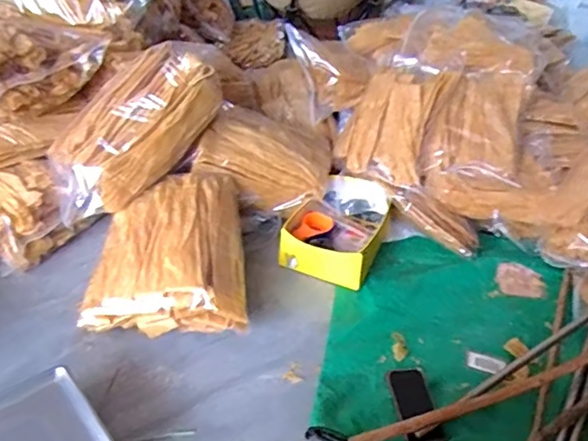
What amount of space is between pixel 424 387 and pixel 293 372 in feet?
0.857

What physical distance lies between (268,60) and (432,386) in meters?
1.254

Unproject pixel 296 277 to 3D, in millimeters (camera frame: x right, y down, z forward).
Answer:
(5, 142, 1331)

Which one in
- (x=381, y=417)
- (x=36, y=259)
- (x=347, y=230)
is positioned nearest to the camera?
(x=381, y=417)

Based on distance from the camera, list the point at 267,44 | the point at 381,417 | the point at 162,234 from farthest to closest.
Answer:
1. the point at 267,44
2. the point at 162,234
3. the point at 381,417

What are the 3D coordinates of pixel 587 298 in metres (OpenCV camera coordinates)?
(0.678, 0.181, 1.228)

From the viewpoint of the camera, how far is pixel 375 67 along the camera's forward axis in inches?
64.05

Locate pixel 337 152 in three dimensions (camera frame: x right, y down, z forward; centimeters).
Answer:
(12.2, -19.0, 149.1)

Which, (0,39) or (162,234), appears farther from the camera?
(0,39)

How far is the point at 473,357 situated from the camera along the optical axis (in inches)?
43.94

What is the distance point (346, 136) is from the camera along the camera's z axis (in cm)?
152.2

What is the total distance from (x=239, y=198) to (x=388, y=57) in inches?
25.85

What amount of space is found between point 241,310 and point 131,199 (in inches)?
14.68

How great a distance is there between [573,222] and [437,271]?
0.331 meters

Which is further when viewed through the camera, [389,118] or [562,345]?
[389,118]

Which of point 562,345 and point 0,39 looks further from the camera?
point 0,39

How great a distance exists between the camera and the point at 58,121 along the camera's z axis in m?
1.373

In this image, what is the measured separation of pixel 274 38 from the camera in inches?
73.17

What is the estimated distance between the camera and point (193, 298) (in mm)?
1049

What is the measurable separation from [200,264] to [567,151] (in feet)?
3.506

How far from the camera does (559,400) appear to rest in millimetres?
1021

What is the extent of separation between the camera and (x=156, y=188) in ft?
4.063

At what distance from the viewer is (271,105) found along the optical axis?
1.657 meters
